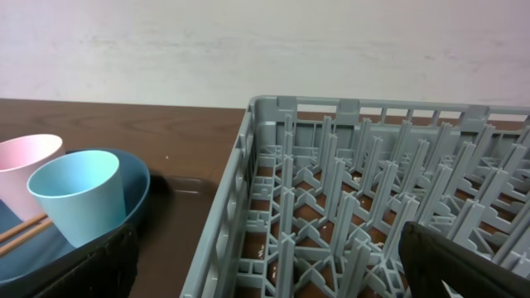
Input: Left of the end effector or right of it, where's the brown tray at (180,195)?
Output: Left
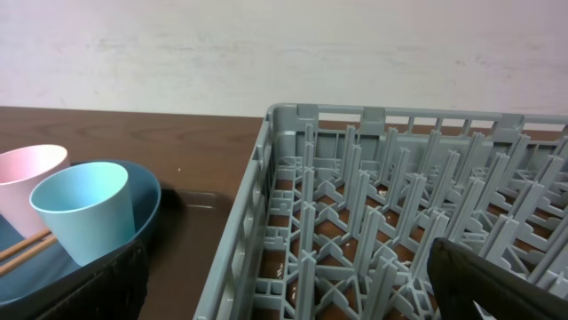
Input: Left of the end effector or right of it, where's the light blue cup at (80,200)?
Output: Left
